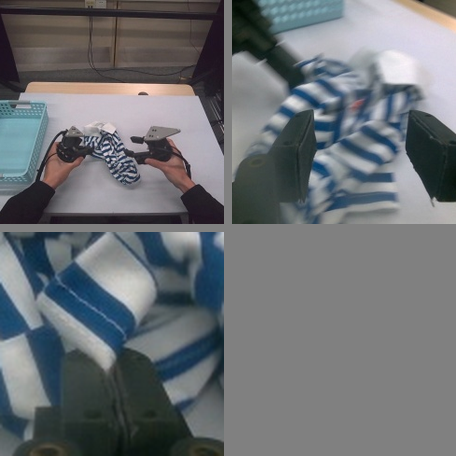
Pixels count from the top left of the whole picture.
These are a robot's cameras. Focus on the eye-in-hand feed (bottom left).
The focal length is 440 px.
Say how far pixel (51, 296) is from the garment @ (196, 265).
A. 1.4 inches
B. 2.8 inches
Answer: A
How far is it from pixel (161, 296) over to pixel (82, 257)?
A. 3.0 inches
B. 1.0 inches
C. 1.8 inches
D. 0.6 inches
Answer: B
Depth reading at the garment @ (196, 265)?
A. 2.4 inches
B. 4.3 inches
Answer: B
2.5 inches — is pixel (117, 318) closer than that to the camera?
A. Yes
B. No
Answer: B
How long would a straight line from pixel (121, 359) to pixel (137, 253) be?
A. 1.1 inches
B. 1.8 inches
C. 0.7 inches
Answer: A
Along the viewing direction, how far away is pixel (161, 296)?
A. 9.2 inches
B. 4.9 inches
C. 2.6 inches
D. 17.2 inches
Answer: B
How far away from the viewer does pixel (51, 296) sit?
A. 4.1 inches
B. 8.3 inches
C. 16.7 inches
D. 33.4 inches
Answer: A
